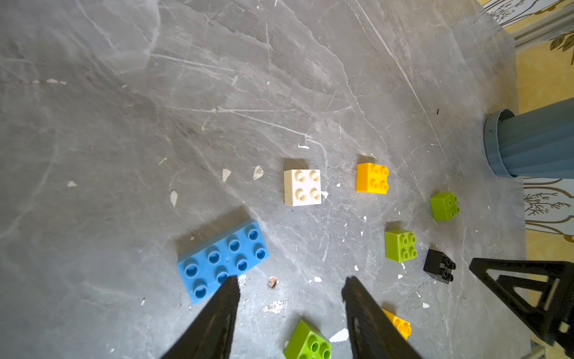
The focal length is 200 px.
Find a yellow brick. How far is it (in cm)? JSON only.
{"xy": [371, 173], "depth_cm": 22.9}
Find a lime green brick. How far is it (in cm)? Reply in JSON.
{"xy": [399, 238], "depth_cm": 24.3}
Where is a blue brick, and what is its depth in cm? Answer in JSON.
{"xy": [236, 251], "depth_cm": 15.3}
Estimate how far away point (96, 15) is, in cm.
14.3
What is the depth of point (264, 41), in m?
0.201
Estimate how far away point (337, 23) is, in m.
0.247
